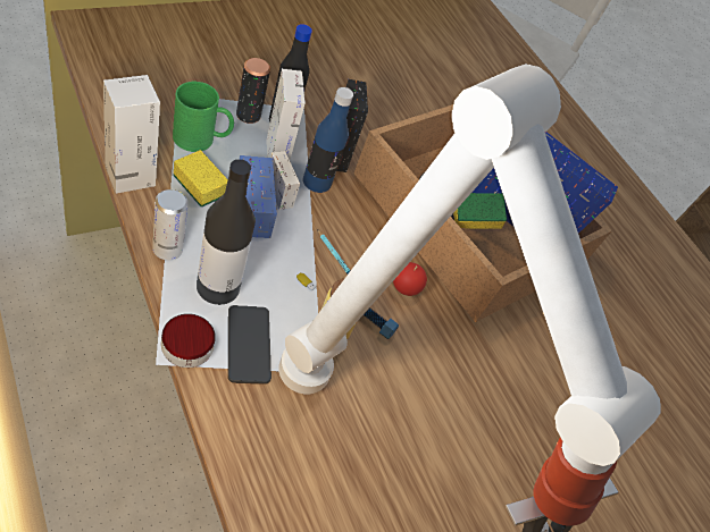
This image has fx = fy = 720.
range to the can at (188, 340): 1.1 meters
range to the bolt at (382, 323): 1.3 meters
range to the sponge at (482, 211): 1.3 meters
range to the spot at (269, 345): 1.2 meters
